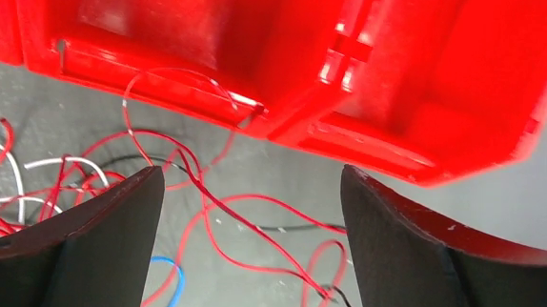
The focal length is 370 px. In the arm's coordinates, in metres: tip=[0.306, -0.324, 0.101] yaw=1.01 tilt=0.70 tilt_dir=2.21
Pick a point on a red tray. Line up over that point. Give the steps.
Red tray: at (370, 30)
Going straight down, the gripper lands at: (210, 129)
Error right in the picture: about 0.050 m
Error up in the picture: about 0.056 m
Picture right, in the arm's axes = (cos(yaw), sin(yaw)) = (cos(1.01), sin(1.01)) = (0.532, 0.847)
Picture up, in the arm's axes = (-sin(yaw), cos(yaw)) = (-0.847, 0.532)
Move = error right * picture right + error up * picture up = 0.050 * (0.532, 0.847) + 0.056 * (-0.847, 0.532) = (-0.021, 0.072) m
Goal = tip + move = (0.306, -0.324) + (-0.021, 0.072) = (0.285, -0.252) m
Distance to move = sqrt((-0.021)^2 + 0.072^2) = 0.075 m
Lined up to begin with (within 0.02 m)? 0.075 >= 0.02, so no
